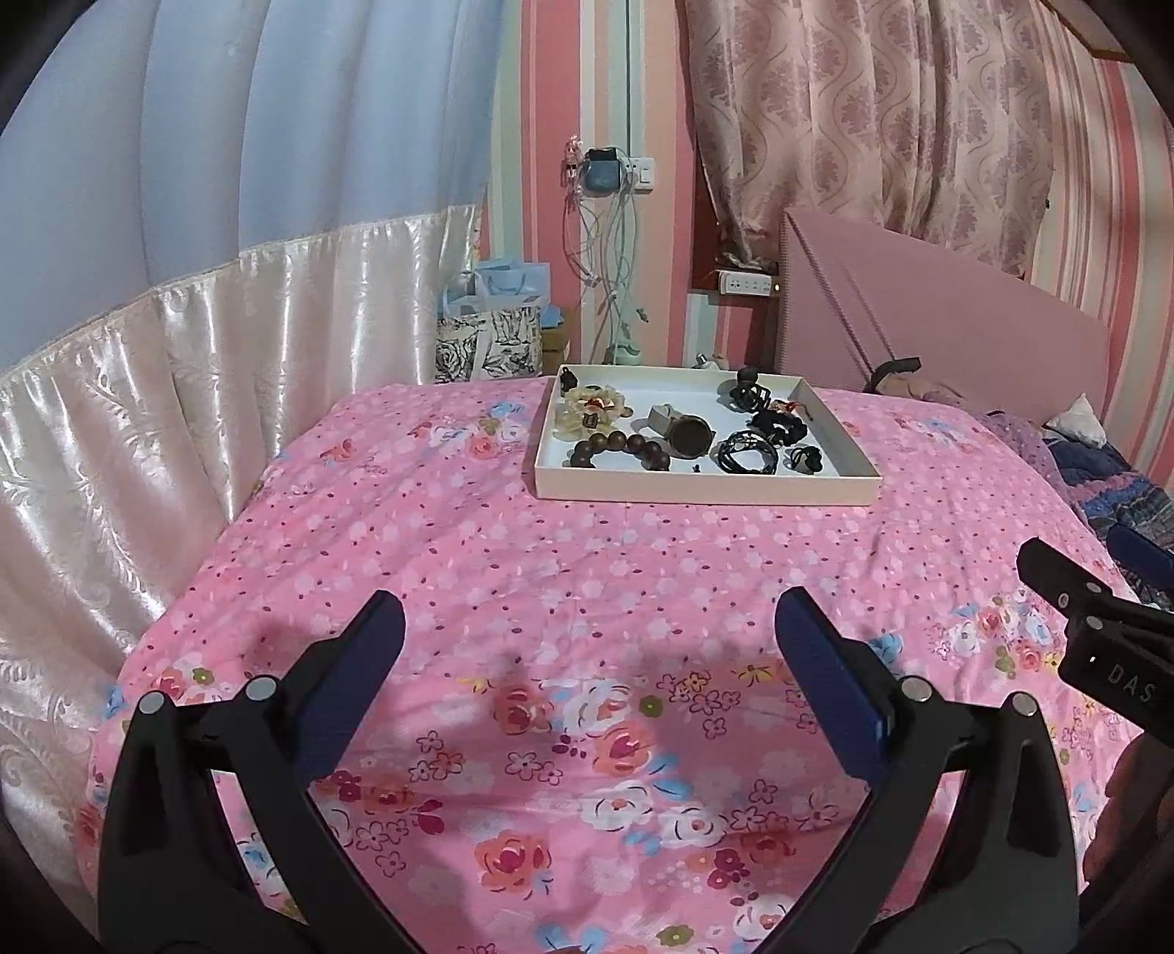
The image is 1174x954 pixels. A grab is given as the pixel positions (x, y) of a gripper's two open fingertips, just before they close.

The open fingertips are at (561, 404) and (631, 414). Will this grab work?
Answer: Yes

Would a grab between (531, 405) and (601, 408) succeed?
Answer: No

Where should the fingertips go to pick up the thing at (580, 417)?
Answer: [[556, 408], [632, 419]]

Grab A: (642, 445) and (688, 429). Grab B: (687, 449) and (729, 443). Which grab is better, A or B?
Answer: A

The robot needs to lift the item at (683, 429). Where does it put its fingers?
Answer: [[648, 443], [722, 445]]

